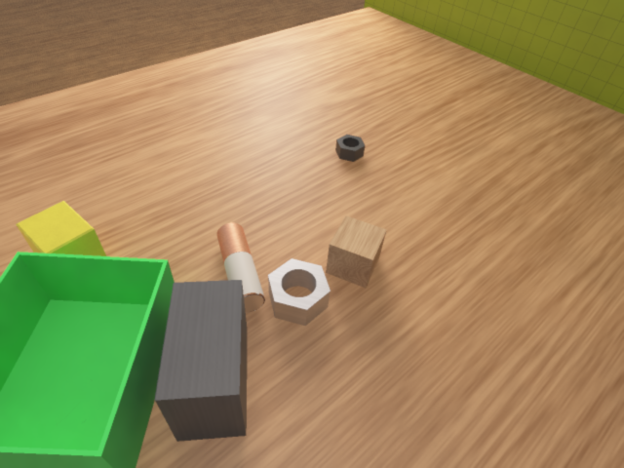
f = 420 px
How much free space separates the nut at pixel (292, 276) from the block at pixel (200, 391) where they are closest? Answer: about 2.1 centimetres
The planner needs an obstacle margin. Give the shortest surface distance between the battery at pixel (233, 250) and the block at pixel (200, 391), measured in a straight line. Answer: about 1.3 centimetres
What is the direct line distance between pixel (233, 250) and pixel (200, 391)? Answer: about 12.5 centimetres
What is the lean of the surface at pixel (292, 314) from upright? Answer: about 0°
